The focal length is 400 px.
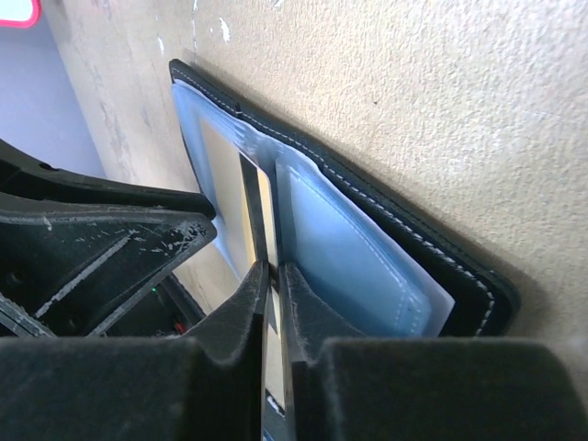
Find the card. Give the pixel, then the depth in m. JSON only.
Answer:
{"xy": [226, 193], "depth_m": 0.171}

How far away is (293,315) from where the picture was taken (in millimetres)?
92

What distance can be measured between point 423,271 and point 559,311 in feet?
0.087

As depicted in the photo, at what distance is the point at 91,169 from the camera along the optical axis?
1.983 ft

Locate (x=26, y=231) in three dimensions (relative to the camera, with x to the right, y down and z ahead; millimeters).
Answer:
(-102, 4, 147)

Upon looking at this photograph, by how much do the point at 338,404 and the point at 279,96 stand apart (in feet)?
0.351

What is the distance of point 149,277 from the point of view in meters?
0.167

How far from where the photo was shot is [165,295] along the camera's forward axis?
421mm

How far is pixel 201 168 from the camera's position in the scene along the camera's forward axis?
0.187 meters

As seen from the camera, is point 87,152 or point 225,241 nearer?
point 225,241

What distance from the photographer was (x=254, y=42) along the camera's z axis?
0.125 meters

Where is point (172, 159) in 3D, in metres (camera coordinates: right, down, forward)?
(-0.078, -0.039, 0.252)

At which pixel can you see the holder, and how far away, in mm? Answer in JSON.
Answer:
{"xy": [359, 248], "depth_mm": 108}

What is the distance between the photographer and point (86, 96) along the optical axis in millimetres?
441

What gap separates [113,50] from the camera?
271 millimetres

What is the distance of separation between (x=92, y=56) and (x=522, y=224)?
1.212 ft

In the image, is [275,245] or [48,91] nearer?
[275,245]

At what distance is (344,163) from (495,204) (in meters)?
0.043
